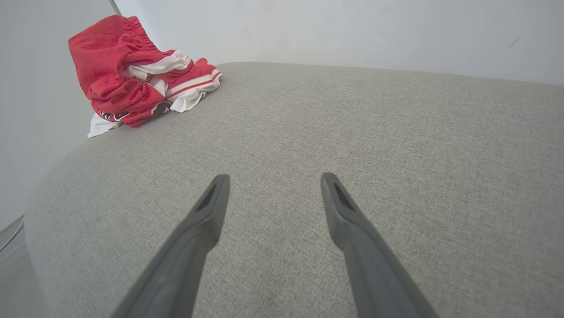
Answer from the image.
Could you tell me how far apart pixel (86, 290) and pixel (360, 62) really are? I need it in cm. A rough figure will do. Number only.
58
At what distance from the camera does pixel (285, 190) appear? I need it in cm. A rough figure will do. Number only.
19
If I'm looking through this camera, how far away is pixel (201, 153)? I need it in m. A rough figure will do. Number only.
0.26
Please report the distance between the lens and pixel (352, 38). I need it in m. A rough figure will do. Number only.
0.50
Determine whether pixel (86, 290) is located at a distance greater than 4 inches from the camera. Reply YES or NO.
YES.
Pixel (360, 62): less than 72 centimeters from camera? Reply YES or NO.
YES.
